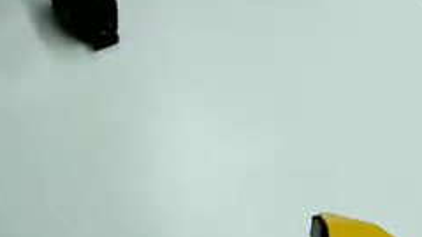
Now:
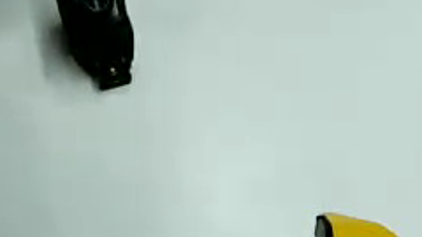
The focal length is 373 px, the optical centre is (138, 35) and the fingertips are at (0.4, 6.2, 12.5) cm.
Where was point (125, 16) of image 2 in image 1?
out of view
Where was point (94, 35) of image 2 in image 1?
[83, 9]
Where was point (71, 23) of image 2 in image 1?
[62, 2]
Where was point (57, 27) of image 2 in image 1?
[48, 7]
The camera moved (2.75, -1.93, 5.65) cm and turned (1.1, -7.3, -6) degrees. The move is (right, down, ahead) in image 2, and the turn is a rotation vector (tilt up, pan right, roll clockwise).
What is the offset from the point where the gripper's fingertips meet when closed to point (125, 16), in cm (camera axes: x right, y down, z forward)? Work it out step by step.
In image 1: out of view, so can't triangulate
Depth: about 25.9 cm
Right of the camera = (x - centre x) * depth / focal length = (125 - 138) * 25.9 / 373 = -0.9 cm
Down from the camera = (y - centre y) * depth / focal length = (16 - 35) * 25.9 / 373 = -1.3 cm
From the fingertips = (right, down, depth) - fingertips = (-0.9, -1.3, 25.9) - (0.4, 6.2, 12.5) = (-1.3, -7.5, 13.4) cm
Between the fingers? no
